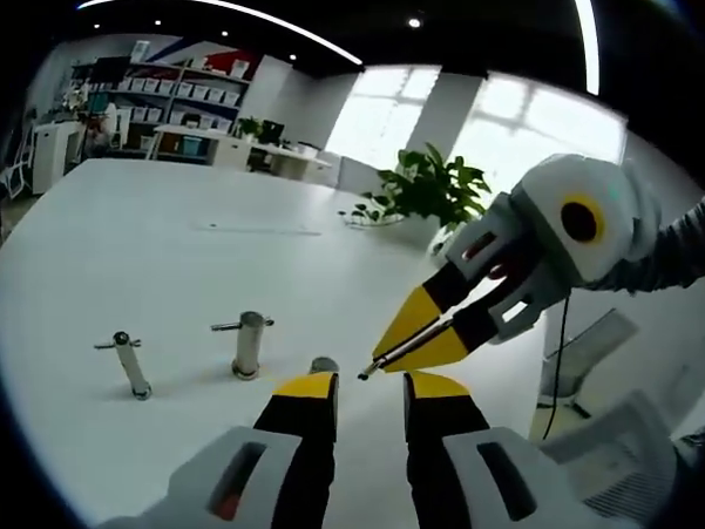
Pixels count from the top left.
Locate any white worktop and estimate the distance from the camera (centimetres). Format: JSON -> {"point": [151, 248], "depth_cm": 28}
